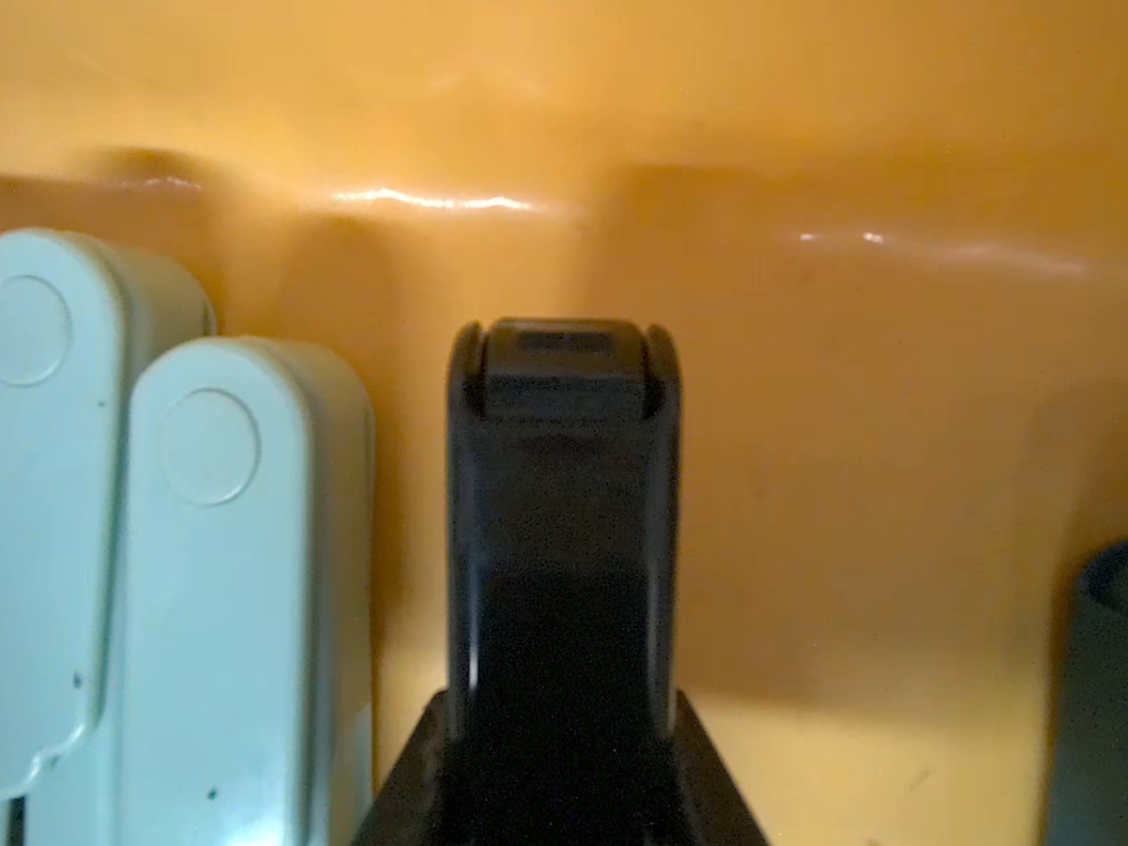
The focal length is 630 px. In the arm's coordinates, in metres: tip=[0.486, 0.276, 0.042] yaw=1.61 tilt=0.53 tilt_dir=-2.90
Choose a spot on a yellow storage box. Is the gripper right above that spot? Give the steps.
Yellow storage box: at (637, 51)
Spot straight below the gripper: (562, 721)
Offset right in the picture ≈ 0.011 m
Offset up in the picture ≈ 0.101 m
Picture right, in the arm's axes = (cos(yaw), sin(yaw)) = (cos(1.61), sin(1.61)) = (-0.039, 0.999)
Picture up, in the arm's axes = (-sin(yaw), cos(yaw)) = (-0.999, -0.039)
Move = offset right × picture right + offset up × picture up = 0.011 × (-0.039, 0.999) + 0.101 × (-0.999, -0.039) = (-0.101, 0.007) m
Goal = tip + move = (0.486, 0.276) + (-0.101, 0.007) = (0.385, 0.283) m
Length of the move = √((-0.101)² + 0.007²) = 0.101 m
Lined up (within 0.02 m)? 0.101 ≥ 0.02, so no
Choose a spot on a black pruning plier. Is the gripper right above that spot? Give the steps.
Black pruning plier: at (558, 489)
Spot straight below the gripper: (562, 721)
Offset right in the picture ≈ 0.002 m
Offset up in the picture ≈ 0.036 m
Picture right, in the arm's axes = (cos(yaw), sin(yaw)) = (cos(1.61), sin(1.61)) = (-0.039, 0.999)
Picture up, in the arm's axes = (-sin(yaw), cos(yaw)) = (-0.999, -0.039)
Move = offset right × picture right + offset up × picture up = 0.002 × (-0.039, 0.999) + 0.036 × (-0.999, -0.039) = (-0.036, 0.001) m
Goal = tip + move = (0.486, 0.276) + (-0.036, 0.001) = (0.450, 0.277) m
Length of the move = √((-0.036)² + 0.001²) = 0.036 m
Lined up (within 0.02 m)? 0.036 ≥ 0.02, so no
